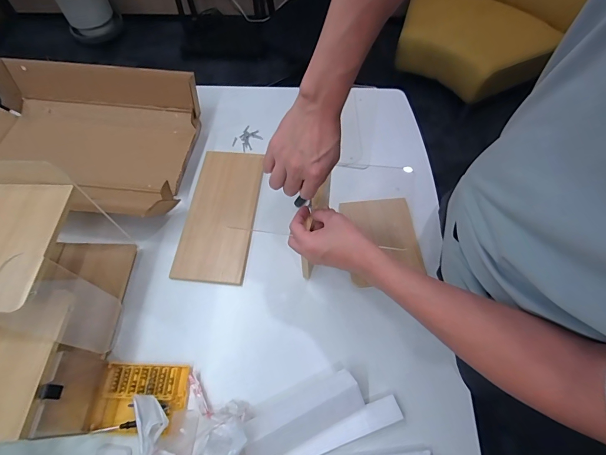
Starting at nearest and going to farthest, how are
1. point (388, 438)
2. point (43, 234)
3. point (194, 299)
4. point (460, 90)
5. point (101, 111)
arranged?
point (43, 234), point (388, 438), point (194, 299), point (101, 111), point (460, 90)

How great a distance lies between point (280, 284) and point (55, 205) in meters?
0.41

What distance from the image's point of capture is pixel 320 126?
42.0 centimetres

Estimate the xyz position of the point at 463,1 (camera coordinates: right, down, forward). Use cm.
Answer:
(77.4, -109.4, 161.7)

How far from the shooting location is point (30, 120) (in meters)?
0.91

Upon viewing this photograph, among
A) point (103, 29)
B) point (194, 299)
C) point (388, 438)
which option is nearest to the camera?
point (388, 438)

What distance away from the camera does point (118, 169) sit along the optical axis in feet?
2.71

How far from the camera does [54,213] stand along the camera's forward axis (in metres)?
0.49

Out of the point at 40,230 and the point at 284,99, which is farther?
the point at 284,99

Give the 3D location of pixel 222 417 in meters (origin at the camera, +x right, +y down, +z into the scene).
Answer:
(-0.133, 0.313, 0.548)

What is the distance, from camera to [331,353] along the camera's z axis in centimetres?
64.8

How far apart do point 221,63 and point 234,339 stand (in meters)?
1.89

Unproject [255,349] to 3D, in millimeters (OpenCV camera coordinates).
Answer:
(-92, 236, 645)

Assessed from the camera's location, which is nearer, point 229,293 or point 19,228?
point 19,228

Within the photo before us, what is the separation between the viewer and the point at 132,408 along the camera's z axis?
1.875 ft

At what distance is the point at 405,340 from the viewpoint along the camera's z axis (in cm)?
66.1

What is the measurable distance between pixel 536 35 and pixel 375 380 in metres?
1.73

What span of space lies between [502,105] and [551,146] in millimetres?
1898

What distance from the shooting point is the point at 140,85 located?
2.784 feet

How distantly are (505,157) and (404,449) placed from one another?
488 mm

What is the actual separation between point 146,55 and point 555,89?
7.752 feet

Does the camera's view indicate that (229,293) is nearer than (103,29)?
Yes

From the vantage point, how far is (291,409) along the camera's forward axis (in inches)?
21.66
